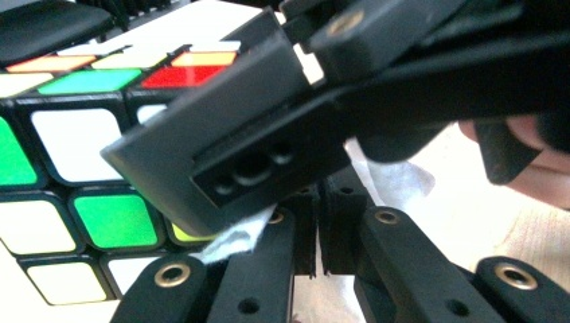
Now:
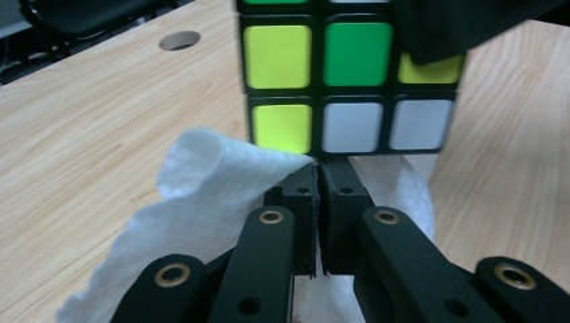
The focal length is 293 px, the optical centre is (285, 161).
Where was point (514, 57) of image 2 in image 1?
hidden
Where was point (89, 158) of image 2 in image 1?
out of view
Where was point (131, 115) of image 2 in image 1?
hidden
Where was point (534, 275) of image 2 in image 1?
on the gripper
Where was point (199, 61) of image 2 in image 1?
hidden
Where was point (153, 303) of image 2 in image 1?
on the gripper
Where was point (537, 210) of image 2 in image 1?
hidden
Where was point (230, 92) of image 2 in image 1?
hidden
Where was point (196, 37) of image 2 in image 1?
hidden
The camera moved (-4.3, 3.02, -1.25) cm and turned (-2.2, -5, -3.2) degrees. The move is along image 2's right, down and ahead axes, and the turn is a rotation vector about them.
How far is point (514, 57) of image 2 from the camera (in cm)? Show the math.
Match in image 1: hidden, so can't triangulate
Estimated depth: about 27.6 cm
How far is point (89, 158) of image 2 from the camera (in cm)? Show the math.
Match in image 1: out of view, so can't triangulate
Estimated depth: about 22.5 cm
